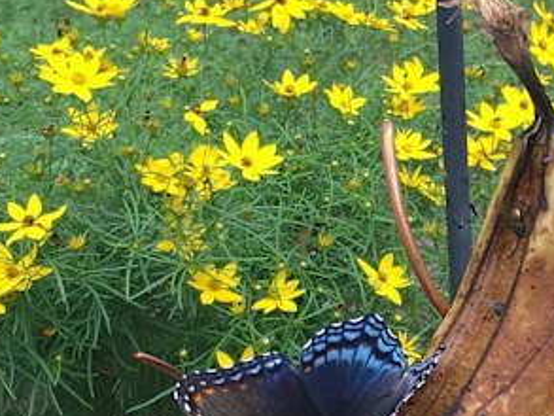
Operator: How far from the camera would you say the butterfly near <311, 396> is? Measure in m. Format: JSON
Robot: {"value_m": 0.416}
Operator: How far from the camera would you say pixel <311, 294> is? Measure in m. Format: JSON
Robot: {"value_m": 0.717}
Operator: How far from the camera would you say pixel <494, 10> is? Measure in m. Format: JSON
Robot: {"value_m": 0.370}
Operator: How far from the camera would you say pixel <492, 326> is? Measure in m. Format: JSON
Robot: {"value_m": 0.399}
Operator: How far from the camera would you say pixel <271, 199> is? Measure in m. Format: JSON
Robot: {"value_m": 0.768}
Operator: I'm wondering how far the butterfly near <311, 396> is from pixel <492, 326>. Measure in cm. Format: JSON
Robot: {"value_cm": 5.2}
